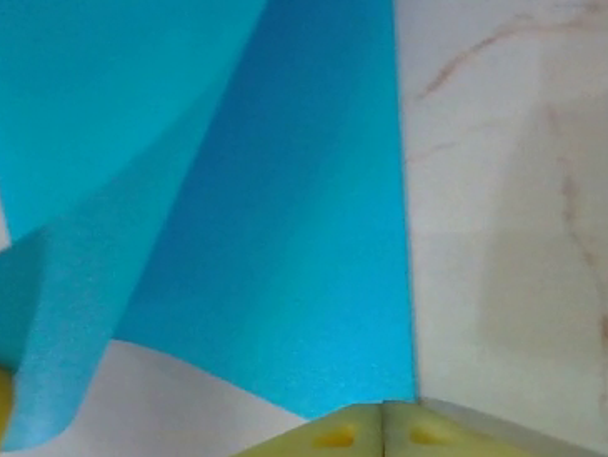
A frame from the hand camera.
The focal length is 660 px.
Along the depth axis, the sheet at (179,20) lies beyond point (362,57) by 2.2 centimeters.
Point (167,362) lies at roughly 14.5 centimeters from the camera.
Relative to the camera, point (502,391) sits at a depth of 8.5 centimeters.
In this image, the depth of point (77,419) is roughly 19.4 centimeters.
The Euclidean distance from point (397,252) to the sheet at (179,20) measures 4.9 centimeters.
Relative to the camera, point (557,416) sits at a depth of 8.0 centimeters.
